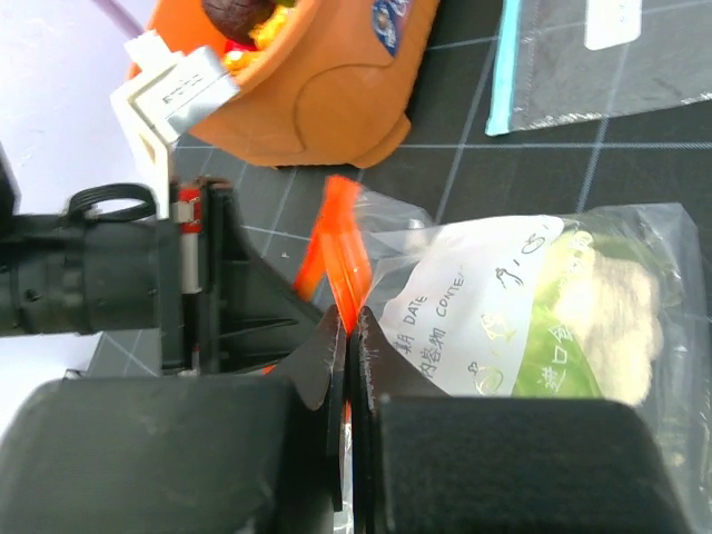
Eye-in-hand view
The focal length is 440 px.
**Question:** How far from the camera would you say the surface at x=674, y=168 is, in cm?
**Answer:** Approximately 27.3 cm.

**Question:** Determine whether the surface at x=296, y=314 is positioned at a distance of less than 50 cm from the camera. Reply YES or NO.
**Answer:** YES

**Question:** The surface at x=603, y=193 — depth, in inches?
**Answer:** It's 11.6 in away.

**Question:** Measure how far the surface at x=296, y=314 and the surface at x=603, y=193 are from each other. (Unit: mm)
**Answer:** About 222 mm, straight-line.

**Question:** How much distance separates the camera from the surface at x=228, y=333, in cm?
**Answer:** The depth is 22.9 cm.

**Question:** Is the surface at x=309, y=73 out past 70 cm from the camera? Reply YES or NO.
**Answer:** NO

